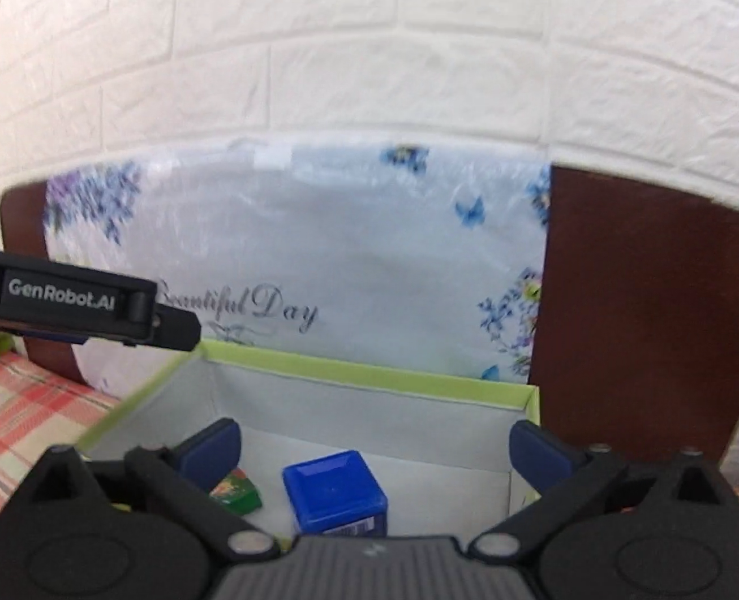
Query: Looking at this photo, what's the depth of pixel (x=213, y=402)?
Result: 35.9 centimeters.
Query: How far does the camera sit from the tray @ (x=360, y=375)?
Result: 30.8 centimeters.
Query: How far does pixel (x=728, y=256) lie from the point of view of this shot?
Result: 21.6 centimeters.
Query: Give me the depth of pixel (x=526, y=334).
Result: 27.5 centimeters.
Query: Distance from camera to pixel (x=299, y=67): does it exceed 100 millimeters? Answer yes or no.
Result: Yes.
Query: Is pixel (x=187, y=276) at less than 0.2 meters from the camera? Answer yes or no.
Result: No.
